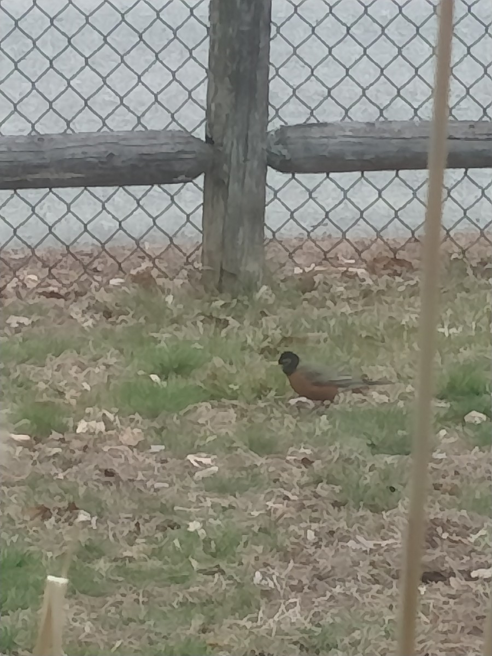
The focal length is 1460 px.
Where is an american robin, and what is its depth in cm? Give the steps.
Location: (320, 380)
Edge pixels: (282, 369), (388, 384)
Apparent size = sqrt((388 - 282)**2 + (384 - 369)**2) = 107 px
Real size ~ 23.0 cm
Distance = focal length * real size / apparent size = 1460 * 23.0 / 107 = 313.8 cm
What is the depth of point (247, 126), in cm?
356.6
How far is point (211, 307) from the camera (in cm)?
360.9
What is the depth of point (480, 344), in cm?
339.6
